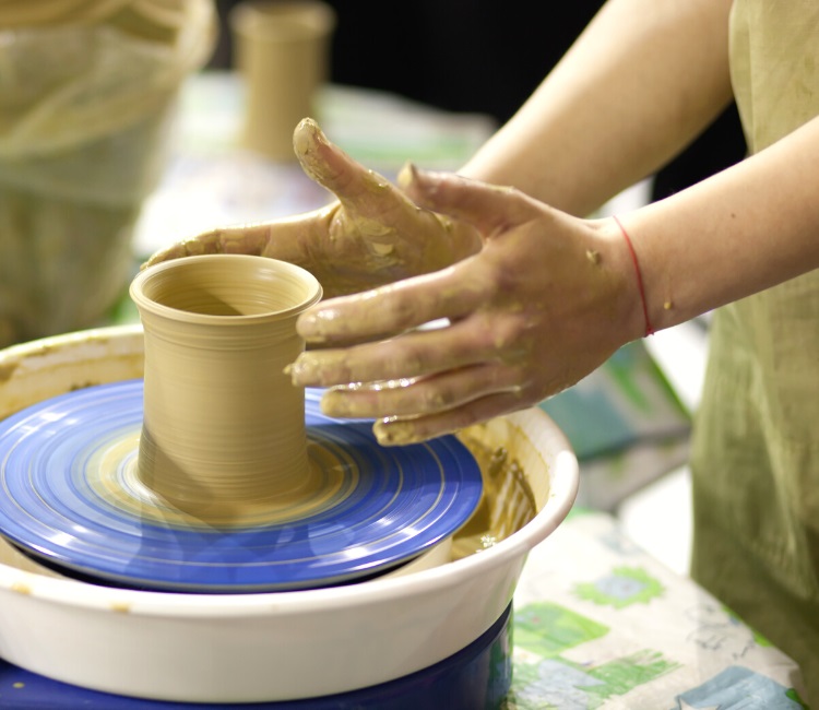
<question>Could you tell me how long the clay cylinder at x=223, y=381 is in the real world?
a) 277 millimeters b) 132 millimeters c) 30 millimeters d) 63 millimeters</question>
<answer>b</answer>
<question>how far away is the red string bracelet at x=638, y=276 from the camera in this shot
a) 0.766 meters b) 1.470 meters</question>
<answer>a</answer>
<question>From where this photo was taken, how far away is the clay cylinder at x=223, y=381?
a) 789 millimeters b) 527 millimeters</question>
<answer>a</answer>
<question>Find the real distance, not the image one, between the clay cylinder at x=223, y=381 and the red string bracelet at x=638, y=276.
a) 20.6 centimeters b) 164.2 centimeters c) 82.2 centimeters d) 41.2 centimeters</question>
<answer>a</answer>
